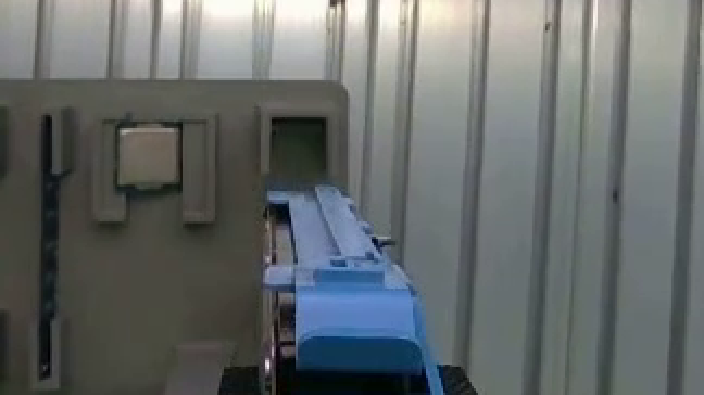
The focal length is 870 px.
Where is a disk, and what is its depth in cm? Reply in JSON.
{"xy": [342, 346], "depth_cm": 12.4}
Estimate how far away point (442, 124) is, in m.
0.479
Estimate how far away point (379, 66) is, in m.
0.478
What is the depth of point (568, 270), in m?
0.478
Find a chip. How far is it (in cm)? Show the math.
Pixel: (148, 157)
Edges: (148, 124), (148, 189)
Size in the image = 189 - 124 = 65 px
Physical size: about 3.5 cm
Depth = focal length * physical size / size in the image = 870 * 3.5 / 65 = 46.8 cm
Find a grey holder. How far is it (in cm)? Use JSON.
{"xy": [81, 307], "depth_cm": 46.3}
